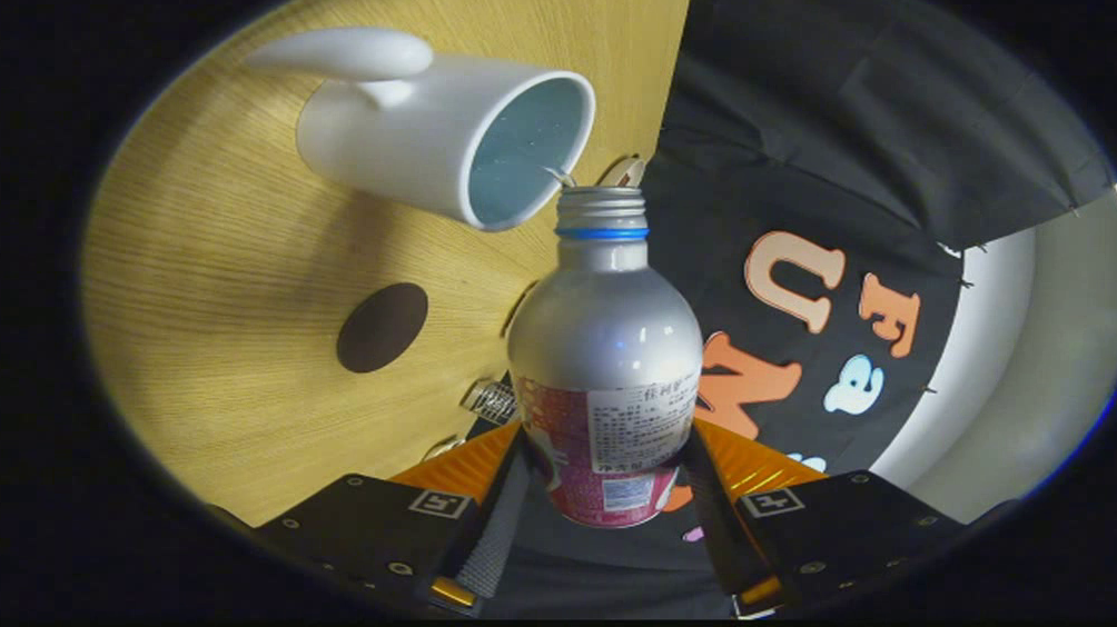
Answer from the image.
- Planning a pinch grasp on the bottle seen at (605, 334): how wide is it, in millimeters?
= 60
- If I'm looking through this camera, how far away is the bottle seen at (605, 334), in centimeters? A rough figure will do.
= 10
